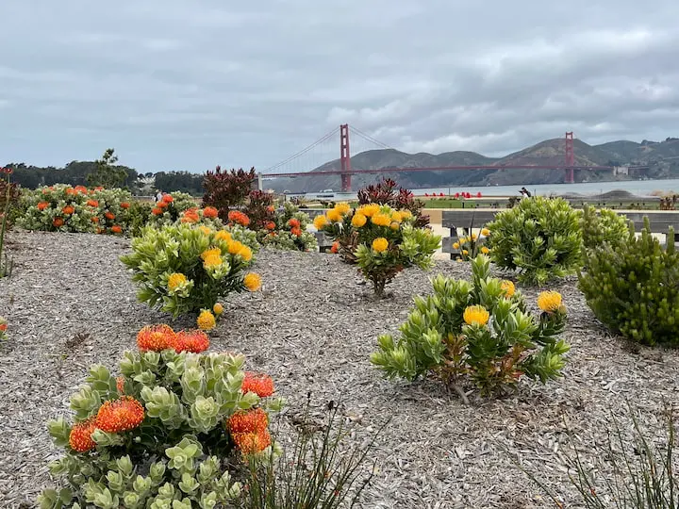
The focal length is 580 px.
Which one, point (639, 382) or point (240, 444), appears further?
point (639, 382)

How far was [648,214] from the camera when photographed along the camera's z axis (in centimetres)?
920

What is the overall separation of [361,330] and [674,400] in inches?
83.1

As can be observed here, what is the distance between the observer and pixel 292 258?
296 inches

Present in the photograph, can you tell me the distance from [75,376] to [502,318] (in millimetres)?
2754

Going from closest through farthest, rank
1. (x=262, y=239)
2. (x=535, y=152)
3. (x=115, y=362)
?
(x=115, y=362)
(x=262, y=239)
(x=535, y=152)

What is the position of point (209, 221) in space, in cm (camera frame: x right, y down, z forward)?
(-163, -41, 729)

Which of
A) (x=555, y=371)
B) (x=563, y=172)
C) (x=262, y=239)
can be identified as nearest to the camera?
(x=555, y=371)

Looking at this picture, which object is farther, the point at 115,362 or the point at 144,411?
the point at 115,362

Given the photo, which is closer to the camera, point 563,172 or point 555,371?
point 555,371

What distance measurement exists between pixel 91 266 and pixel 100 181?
16477 millimetres

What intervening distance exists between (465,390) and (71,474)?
6.96 feet

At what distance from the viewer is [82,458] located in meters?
2.16

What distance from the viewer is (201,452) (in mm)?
2105

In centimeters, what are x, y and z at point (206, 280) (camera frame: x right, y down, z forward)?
(-105, 20, 456)

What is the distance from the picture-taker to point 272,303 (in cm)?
530

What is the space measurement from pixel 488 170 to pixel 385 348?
133ft

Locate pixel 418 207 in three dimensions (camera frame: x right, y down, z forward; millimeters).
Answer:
(1117, -662, 8234)

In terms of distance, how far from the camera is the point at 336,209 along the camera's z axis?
5.60m

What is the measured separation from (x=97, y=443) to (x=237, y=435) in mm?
483

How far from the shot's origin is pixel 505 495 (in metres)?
2.54

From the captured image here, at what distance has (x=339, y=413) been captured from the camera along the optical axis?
10.5 ft

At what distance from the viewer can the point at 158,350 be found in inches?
90.7
